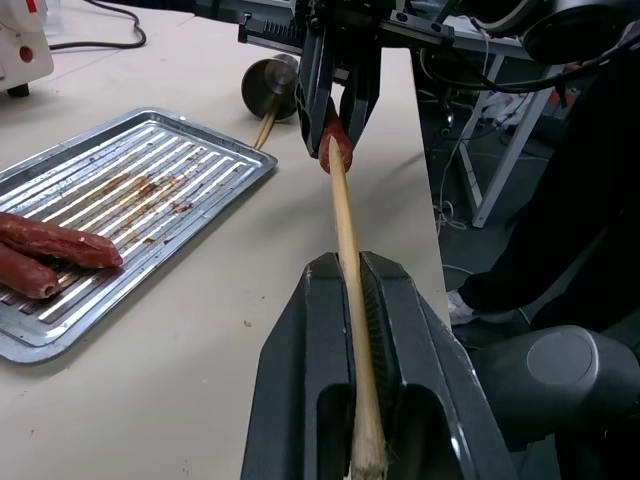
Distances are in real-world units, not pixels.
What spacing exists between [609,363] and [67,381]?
1.288 ft

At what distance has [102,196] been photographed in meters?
0.258

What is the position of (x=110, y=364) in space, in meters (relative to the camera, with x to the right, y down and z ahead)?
(-0.088, 0.051, 0.166)

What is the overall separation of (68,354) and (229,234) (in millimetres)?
107

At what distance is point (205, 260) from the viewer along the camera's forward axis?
0.224 meters

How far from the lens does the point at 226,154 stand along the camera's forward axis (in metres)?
0.322

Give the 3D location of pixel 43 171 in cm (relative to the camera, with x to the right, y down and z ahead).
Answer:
(-18.9, -5.0, 26.8)

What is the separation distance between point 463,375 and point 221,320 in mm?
150

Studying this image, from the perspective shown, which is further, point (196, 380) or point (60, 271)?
point (60, 271)

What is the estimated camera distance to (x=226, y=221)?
0.839ft

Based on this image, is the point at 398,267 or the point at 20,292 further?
the point at 20,292

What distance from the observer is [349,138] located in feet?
0.650

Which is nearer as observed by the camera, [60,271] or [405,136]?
[60,271]

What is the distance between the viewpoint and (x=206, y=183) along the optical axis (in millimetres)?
287

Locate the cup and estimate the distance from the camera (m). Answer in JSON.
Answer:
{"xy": [268, 87], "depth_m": 0.382}

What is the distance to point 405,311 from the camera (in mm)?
70

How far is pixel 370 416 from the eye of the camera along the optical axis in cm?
6.6

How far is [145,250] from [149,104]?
225 millimetres
